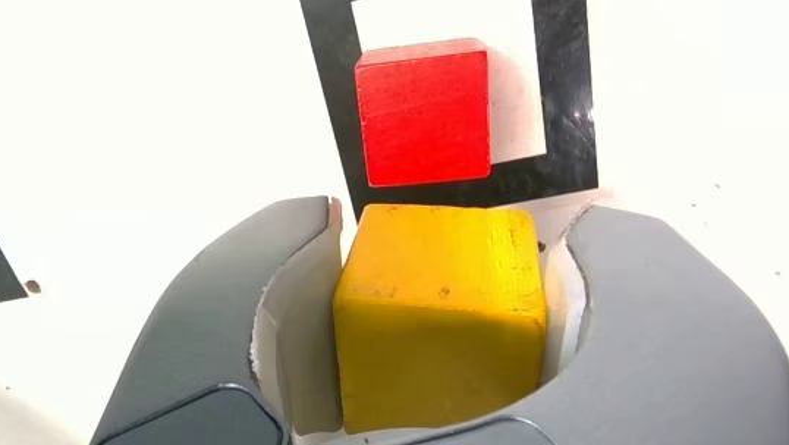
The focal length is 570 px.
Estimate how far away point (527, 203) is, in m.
0.232
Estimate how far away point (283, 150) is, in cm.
23.4
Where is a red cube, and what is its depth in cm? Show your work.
Location: (423, 94)
Edges: (360, 120), (487, 107)
Size in the image = √((487 − 360)² + (120 − 107)²) = 128 px
Physical size ≈ 4.0 cm
Depth = focal length × physical size / size in the image = 570 × 4.0 / 128 = 17.8 cm
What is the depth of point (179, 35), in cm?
21.8
